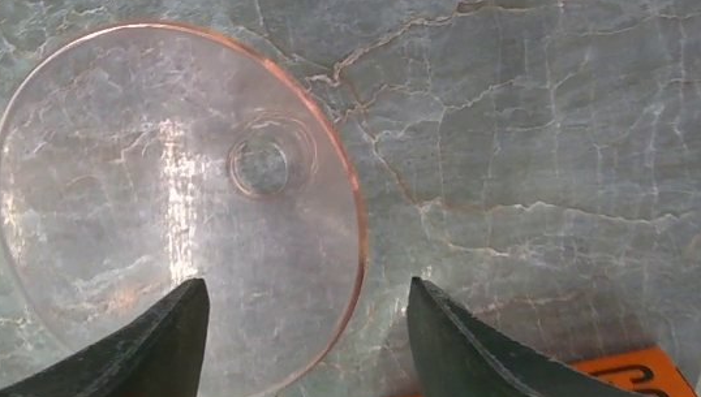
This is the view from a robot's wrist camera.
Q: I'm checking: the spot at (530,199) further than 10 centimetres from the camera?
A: yes
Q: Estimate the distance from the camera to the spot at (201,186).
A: 25.5 centimetres
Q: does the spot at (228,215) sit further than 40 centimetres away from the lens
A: no
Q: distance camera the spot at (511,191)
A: 23.7 centimetres
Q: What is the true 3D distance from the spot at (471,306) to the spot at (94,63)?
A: 20.1 centimetres
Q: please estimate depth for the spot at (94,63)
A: 24.7 centimetres
